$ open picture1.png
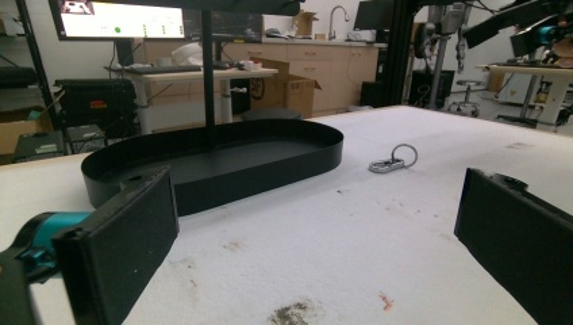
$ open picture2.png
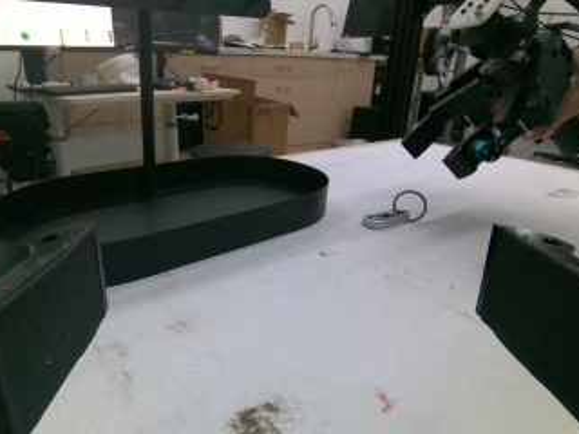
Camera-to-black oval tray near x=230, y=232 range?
approximately 28.6 centimetres
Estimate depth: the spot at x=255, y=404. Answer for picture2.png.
approximately 16.6 centimetres
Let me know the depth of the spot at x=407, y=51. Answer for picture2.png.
approximately 148.1 centimetres
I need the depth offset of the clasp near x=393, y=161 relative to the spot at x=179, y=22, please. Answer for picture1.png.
approximately -126.1 centimetres
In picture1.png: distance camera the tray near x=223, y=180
approximately 25.8 centimetres
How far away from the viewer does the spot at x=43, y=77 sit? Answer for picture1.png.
approximately 222.4 centimetres
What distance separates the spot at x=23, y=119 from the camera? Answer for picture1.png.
approximately 195.3 centimetres
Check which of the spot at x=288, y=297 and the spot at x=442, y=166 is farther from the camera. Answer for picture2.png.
the spot at x=442, y=166
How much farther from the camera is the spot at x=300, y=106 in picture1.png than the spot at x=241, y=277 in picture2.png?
213.7 centimetres
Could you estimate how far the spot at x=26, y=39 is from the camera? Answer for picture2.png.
approximately 135.4 centimetres
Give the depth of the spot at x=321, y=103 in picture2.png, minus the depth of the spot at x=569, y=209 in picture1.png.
305.8 centimetres
